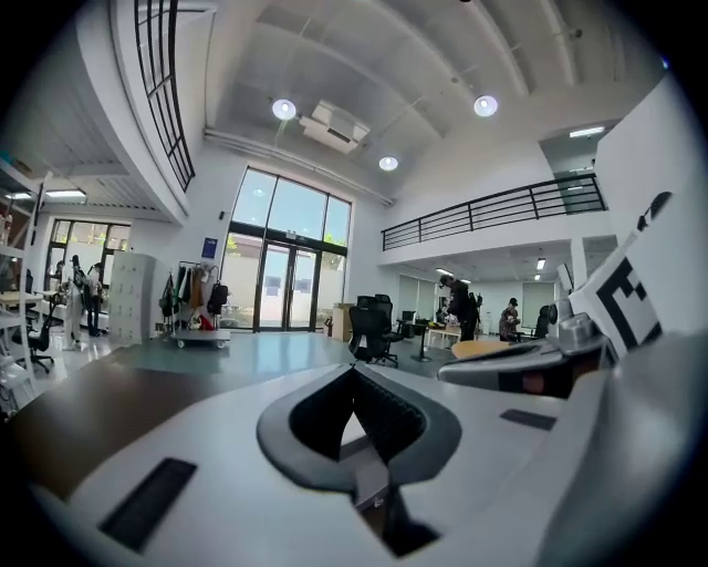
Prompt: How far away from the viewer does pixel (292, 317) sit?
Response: 462 cm.

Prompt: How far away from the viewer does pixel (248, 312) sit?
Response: 388 cm.

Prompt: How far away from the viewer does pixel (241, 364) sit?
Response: 212 cm.

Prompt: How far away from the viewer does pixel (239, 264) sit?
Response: 375 cm.

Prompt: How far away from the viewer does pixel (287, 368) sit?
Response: 232 cm.

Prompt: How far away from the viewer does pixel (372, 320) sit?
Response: 214 cm.

